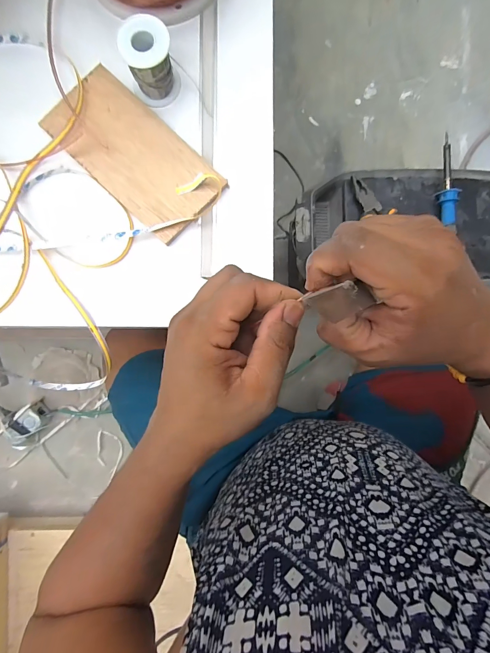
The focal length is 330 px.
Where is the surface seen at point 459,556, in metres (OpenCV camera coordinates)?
(0.136, 0.146, 0.207)

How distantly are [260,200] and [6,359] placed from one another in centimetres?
77.4

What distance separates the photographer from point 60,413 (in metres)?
0.759

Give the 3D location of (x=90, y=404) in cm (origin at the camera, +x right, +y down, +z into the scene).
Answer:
(-36.6, 18.5, 77.0)

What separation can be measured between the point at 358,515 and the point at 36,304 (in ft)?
1.320

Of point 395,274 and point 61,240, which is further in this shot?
point 61,240

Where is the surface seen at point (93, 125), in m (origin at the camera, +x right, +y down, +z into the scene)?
(-0.159, -0.212, 0.343)

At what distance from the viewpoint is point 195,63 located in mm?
359

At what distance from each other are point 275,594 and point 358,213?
1.612 feet

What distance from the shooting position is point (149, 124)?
0.347 meters

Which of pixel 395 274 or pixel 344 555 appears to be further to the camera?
pixel 344 555

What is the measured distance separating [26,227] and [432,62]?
1.031m

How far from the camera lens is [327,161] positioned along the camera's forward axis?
2.637ft

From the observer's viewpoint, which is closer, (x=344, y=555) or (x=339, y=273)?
(x=339, y=273)

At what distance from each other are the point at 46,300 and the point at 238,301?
319mm

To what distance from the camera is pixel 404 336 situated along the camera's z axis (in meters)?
0.184

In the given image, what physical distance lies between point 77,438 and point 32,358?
0.731ft

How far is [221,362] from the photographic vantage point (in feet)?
0.606

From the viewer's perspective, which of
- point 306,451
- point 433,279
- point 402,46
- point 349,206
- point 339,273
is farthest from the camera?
point 402,46

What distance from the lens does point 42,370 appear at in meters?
0.777

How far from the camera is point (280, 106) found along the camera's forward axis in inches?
32.20

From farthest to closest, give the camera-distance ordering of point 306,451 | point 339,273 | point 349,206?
1. point 349,206
2. point 306,451
3. point 339,273

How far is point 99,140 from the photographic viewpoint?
341 millimetres
